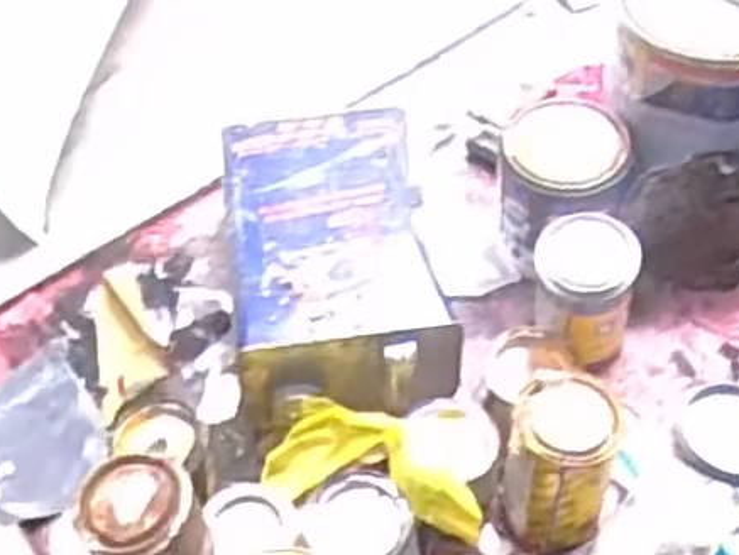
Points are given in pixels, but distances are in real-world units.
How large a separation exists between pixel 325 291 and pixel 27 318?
306 millimetres

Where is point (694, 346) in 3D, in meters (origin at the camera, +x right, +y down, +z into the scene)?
(0.271, 0.057, 0.865)

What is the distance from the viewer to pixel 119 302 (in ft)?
2.851

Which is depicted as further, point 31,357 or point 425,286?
point 31,357

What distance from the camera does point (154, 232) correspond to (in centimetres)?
96.0

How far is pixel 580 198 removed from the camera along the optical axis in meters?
0.824

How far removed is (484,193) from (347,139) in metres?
0.191

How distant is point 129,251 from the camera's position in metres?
0.958

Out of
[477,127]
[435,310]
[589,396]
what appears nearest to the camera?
[589,396]

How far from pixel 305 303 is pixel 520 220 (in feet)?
0.694

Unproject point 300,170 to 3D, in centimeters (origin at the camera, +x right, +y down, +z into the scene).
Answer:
(-5.6, -8.7, 83.2)

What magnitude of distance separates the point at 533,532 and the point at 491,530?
35mm

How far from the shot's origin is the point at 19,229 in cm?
184.2

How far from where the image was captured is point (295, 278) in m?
0.764

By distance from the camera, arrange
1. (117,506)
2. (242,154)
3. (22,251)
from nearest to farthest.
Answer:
(117,506), (242,154), (22,251)

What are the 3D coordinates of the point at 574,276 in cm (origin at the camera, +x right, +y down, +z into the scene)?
(14.9, -0.1, 75.4)

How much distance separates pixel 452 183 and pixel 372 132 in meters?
0.173

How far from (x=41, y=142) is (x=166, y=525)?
1.411m

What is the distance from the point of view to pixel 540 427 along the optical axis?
2.205 feet

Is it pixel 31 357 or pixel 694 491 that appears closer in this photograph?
pixel 694 491

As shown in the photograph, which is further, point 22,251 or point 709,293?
point 22,251

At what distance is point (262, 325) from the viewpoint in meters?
0.736

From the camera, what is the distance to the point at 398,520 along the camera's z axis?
69.9cm
